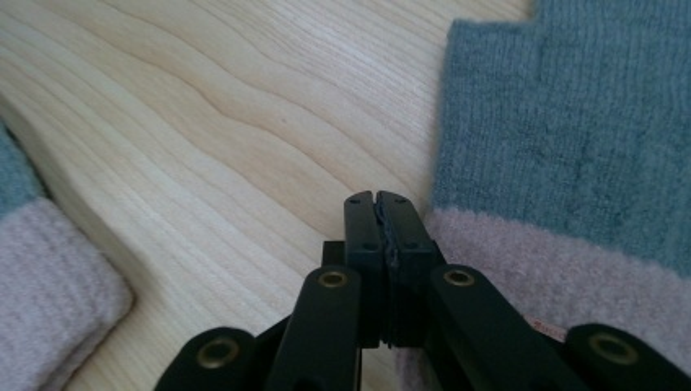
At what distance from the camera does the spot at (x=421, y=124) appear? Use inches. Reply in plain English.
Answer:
The spot at (x=421, y=124) is at a depth of 4.8in.
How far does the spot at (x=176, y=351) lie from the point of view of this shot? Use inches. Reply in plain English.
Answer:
The spot at (x=176, y=351) appears at a camera distance of 4.6in.
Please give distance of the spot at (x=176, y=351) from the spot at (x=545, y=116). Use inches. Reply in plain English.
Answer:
The distance separating the spot at (x=176, y=351) and the spot at (x=545, y=116) is roughly 5.5in.
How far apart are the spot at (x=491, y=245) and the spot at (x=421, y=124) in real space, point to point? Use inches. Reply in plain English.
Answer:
The spot at (x=491, y=245) and the spot at (x=421, y=124) are 1.8in apart.
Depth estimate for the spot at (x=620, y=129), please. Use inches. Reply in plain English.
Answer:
The camera is separated from the spot at (x=620, y=129) by 4.2in.
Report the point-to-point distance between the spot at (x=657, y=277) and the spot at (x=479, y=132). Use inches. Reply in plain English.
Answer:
The Euclidean distance from the spot at (x=657, y=277) to the spot at (x=479, y=132) measures 2.6in.
